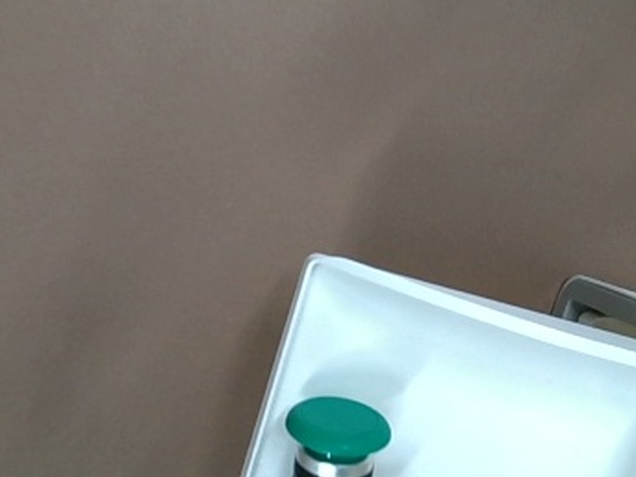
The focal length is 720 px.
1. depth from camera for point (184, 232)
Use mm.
342 mm
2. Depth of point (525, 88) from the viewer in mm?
354 mm
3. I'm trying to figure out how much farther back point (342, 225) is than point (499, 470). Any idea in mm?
55 mm
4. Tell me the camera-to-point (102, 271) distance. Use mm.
339 mm
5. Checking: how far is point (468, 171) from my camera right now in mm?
357 mm
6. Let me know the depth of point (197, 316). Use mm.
350 mm
